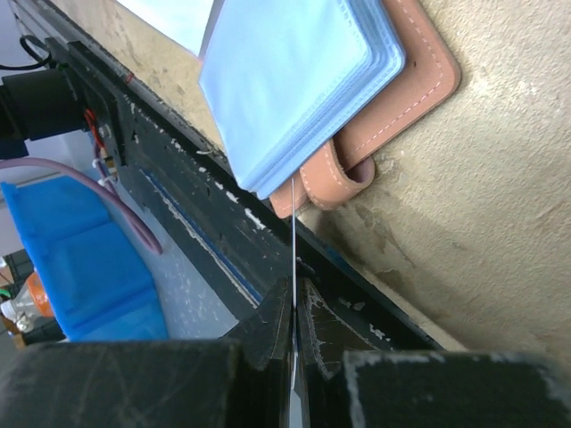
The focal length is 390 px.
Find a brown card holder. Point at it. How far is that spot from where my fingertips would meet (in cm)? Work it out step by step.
Where the fingertips would meet: at (295, 288), depth ≈ 14.8 cm
Brown card holder: at (334, 176), depth ≈ 12.5 cm
Ahead = object depth - fingertip depth = 12.5 - 14.8 = -2.3 cm
Right of the fingertips ≈ 1.3 cm
Down from the fingertips ≈ -4.0 cm
Total distance = √(ahead² + right² + down²) = √((-2.3)² + 1.3² + (-4.0)²) = 4.8 cm
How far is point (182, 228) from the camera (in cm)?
31.0
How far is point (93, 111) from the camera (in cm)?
37.5
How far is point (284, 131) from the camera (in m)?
0.128
